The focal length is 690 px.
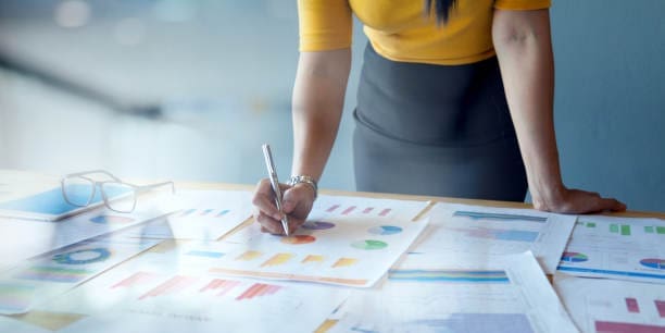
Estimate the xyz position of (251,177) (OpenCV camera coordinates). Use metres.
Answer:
(-0.24, 0.03, 2.03)

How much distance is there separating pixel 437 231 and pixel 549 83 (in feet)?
1.04

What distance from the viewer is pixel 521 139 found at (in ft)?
3.35

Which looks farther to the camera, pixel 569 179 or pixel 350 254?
pixel 569 179

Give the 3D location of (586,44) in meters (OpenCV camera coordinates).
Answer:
(0.62, -0.30, 1.68)

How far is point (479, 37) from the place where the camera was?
1.09m

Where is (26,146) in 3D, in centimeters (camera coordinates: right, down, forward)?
(-71, -5, 161)

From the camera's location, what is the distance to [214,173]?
5.80 ft

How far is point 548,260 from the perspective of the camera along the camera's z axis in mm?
727

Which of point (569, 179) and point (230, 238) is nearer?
point (230, 238)

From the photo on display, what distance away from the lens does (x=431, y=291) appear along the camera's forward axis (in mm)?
640

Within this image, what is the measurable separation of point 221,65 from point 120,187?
3.04ft

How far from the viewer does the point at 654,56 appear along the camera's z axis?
163cm

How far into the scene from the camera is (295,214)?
898mm

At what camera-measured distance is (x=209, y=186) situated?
1.15 m

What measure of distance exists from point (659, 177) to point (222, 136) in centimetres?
112

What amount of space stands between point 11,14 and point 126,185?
83 centimetres

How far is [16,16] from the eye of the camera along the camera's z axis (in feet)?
5.52

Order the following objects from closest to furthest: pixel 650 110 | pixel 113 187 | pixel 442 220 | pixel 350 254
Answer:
pixel 350 254 → pixel 442 220 → pixel 113 187 → pixel 650 110

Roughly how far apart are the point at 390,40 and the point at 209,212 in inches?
16.6

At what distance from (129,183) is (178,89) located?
850 millimetres

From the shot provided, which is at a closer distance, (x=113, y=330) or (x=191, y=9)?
(x=113, y=330)

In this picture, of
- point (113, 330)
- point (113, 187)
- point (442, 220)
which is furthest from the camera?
point (113, 187)
